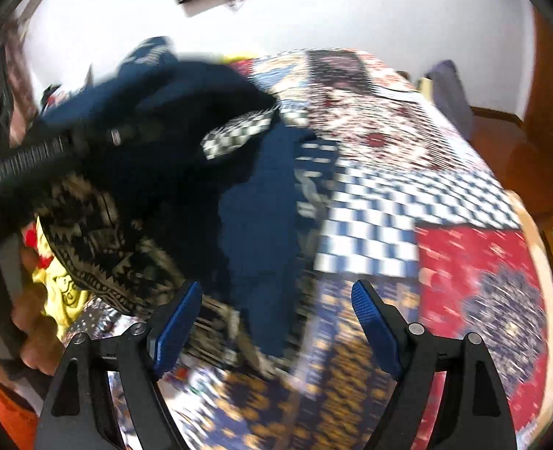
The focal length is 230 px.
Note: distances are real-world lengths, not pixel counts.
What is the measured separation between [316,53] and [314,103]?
24.9 cm

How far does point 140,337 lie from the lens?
0.064 meters

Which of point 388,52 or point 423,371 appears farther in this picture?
point 388,52

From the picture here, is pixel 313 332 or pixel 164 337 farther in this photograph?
pixel 313 332

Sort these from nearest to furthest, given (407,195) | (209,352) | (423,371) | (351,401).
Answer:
(423,371), (351,401), (209,352), (407,195)

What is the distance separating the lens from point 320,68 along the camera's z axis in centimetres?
37.4

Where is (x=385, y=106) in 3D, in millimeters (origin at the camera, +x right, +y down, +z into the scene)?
(202, -219, 342)

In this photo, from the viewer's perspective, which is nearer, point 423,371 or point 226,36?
point 423,371

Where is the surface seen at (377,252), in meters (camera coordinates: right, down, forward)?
(0.084, 0.023, 0.172)

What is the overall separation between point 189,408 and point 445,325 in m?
0.205

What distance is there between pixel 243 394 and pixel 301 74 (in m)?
0.474

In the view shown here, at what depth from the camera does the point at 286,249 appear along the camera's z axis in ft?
0.586

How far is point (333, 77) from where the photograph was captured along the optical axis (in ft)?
1.211

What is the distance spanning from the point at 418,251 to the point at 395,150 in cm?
18.9

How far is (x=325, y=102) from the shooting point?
341mm

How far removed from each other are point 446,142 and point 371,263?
10.59 inches

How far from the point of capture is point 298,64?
391 millimetres

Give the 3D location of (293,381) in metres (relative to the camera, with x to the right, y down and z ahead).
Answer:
(0.012, 0.110, 0.131)

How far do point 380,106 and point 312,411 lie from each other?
0.449 m

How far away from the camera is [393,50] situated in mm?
840

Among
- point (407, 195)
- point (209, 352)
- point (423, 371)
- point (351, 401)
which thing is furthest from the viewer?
point (407, 195)

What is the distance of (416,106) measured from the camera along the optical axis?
0.335 metres

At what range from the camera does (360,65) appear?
16.30 inches
